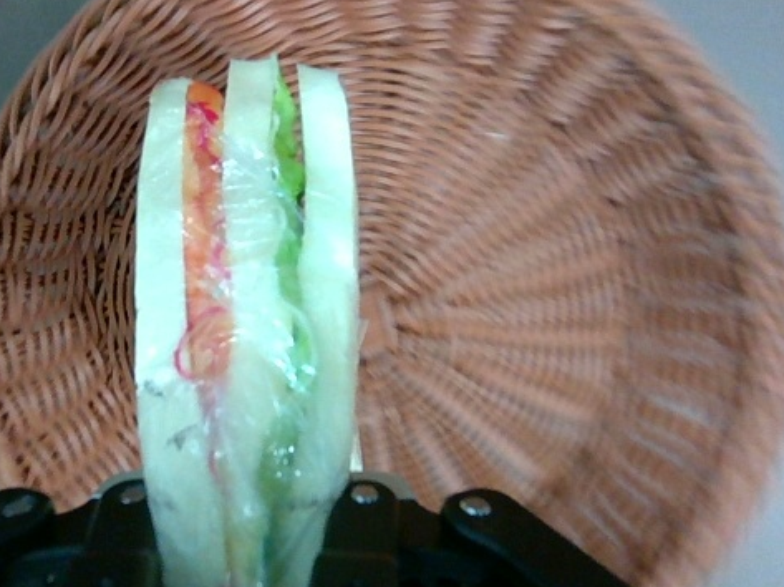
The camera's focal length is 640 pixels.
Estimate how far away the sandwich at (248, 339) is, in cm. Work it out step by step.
Real span ≈ 4.4 cm
Endpoints: (135, 339), (360, 339)
Apparent span = 360 - 135 = 225 px
Distance = focal length · real span / apparent span = 640 · 4.4 / 225 = 12.5 cm
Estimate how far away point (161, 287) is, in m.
0.124
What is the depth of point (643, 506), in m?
0.235
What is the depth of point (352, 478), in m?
0.124
